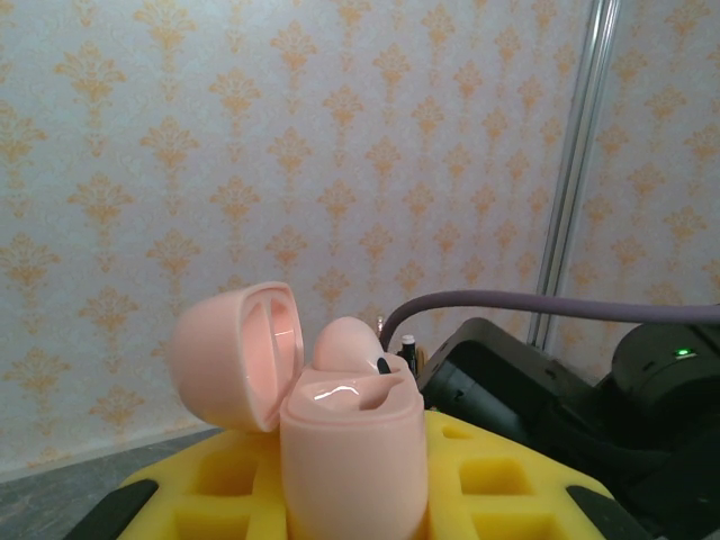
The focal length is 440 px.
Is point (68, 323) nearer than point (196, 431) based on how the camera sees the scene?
Yes

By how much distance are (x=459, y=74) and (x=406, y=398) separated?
2.274 ft

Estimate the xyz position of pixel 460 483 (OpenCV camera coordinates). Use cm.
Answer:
(1.6, 3.2, 6.6)

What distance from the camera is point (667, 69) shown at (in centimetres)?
69.7

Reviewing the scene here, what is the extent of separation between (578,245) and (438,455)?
0.89m

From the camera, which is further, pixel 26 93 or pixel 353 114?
pixel 353 114

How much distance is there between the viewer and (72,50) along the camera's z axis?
1.383 feet

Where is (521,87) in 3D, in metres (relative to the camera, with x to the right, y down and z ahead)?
(0.277, -0.306, 0.731)

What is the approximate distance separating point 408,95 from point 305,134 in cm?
17.0

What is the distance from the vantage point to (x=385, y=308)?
0.71 meters

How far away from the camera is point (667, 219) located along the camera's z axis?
71.2cm

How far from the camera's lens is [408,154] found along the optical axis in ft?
2.15

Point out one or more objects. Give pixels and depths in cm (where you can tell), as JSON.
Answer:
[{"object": "lilac cable", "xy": [540, 299]}, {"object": "green indicator light", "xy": [681, 352], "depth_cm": 18.8}]

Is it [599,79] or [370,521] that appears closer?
[370,521]

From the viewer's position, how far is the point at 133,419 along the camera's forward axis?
545 millimetres

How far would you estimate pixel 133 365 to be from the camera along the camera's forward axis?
528 millimetres

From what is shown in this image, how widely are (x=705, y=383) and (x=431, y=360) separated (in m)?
0.12

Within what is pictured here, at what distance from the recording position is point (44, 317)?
1.537 feet
